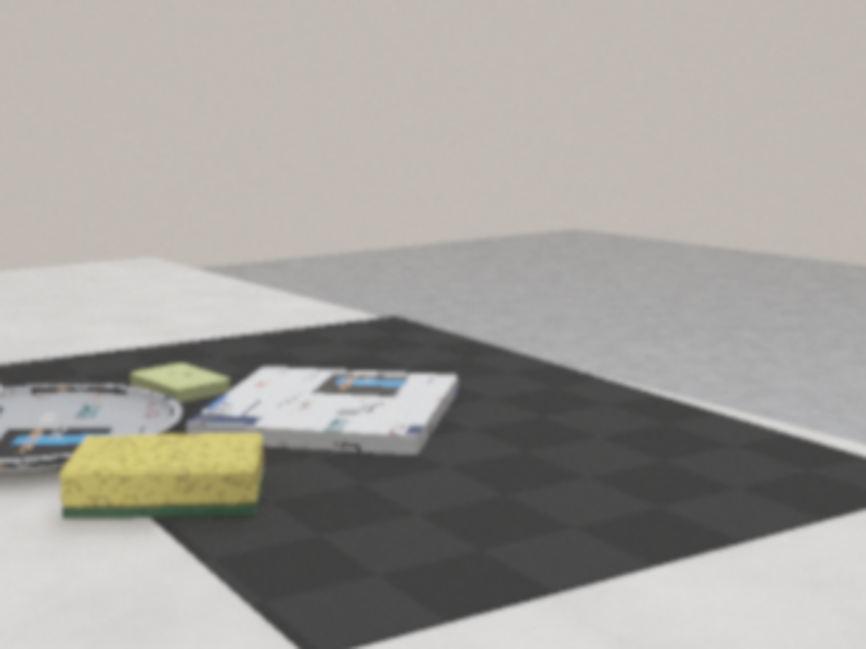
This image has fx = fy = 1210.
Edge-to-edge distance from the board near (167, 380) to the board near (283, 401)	16 mm
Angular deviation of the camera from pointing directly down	79°
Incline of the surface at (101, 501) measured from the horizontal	89°
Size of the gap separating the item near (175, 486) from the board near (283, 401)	57 mm
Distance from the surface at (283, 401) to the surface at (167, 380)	109 mm
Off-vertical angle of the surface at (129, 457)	89°
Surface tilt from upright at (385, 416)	90°
